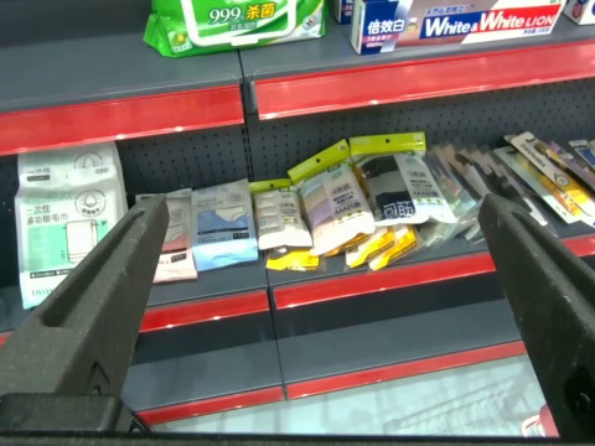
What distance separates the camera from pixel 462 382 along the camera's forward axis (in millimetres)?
1108

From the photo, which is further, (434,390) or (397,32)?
(434,390)

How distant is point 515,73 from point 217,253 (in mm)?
537

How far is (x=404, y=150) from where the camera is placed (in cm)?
85.5

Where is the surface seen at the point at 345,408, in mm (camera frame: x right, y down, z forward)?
(118, 477, 1069)

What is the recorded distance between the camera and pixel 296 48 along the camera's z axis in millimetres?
474

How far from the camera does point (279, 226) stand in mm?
789

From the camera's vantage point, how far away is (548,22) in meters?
0.474

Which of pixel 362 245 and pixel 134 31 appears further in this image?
pixel 362 245

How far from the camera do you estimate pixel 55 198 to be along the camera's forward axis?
0.728m

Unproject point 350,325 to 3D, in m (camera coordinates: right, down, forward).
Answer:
(0.137, 0.277, 1.127)

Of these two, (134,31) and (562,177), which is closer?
(134,31)

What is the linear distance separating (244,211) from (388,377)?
1.952 feet

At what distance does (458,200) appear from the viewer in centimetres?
81.9

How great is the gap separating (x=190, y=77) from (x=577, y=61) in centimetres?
44.1

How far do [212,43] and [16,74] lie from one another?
215mm

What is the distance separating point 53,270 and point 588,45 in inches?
33.41

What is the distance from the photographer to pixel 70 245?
0.725 metres

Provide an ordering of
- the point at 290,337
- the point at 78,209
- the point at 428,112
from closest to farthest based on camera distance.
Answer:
the point at 78,209 → the point at 428,112 → the point at 290,337

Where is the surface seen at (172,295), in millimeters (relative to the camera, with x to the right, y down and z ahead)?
(-228, 131, 742)

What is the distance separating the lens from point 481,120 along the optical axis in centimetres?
94.9

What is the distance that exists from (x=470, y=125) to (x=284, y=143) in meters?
0.432

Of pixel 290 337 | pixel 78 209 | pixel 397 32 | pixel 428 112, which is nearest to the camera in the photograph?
pixel 397 32
